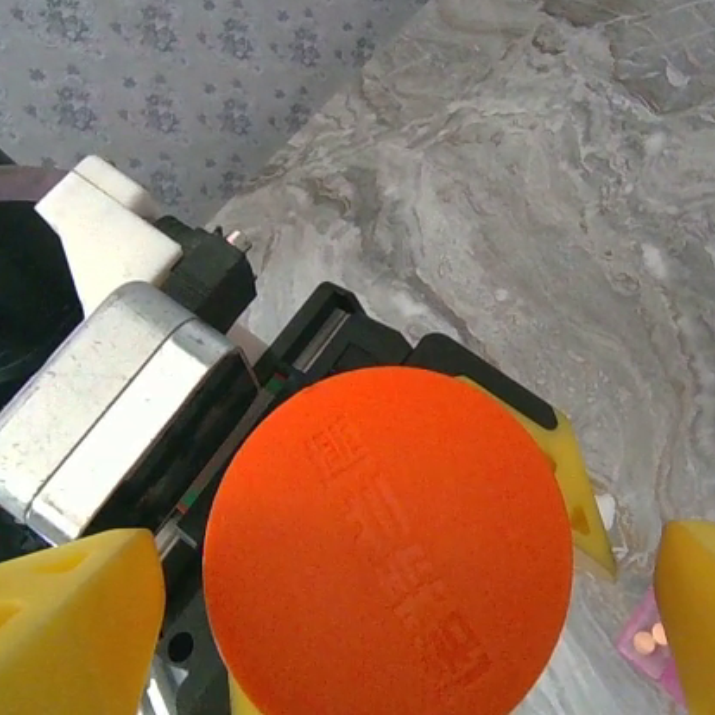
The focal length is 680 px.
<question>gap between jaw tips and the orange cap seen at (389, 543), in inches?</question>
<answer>0.3 inches</answer>
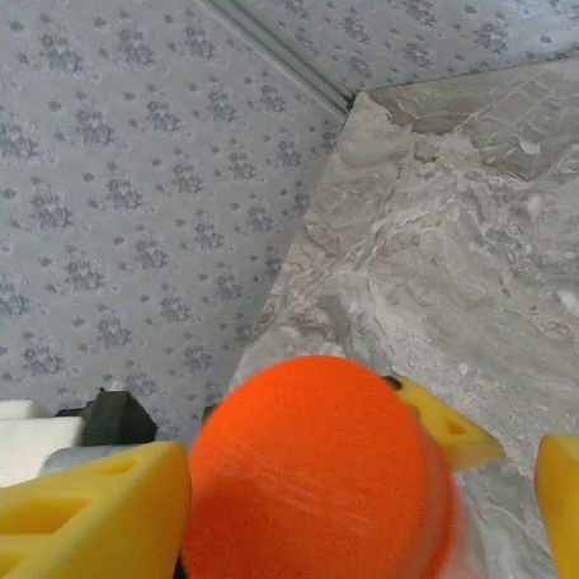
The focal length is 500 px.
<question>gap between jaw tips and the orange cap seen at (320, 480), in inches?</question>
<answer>0.5 inches</answer>
